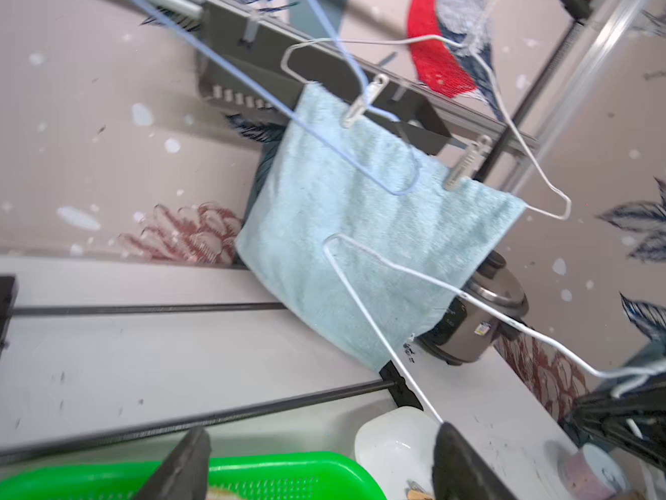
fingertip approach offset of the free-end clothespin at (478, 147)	334 millimeters.
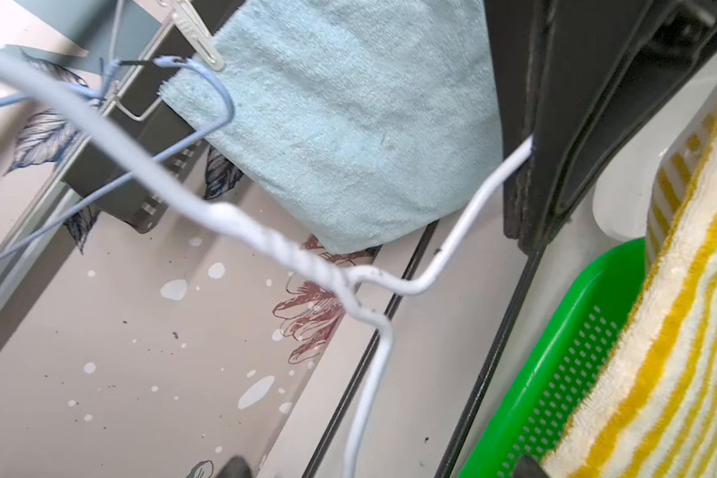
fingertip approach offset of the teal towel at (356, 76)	372 millimeters.
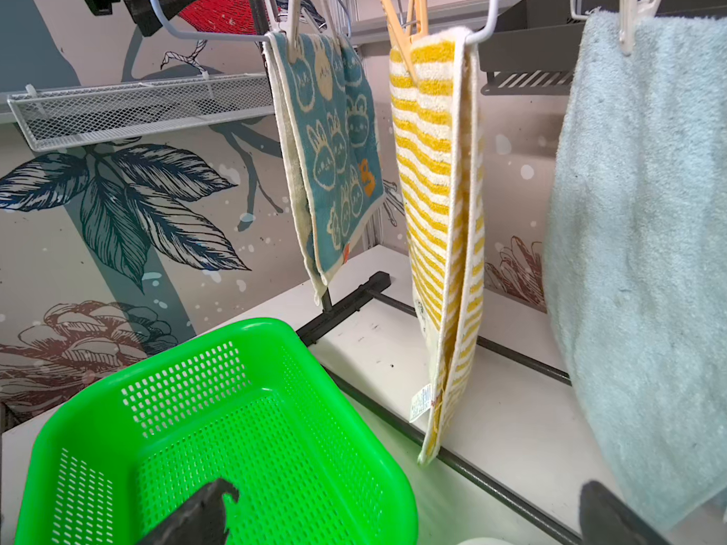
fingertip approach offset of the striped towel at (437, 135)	182 millimeters.
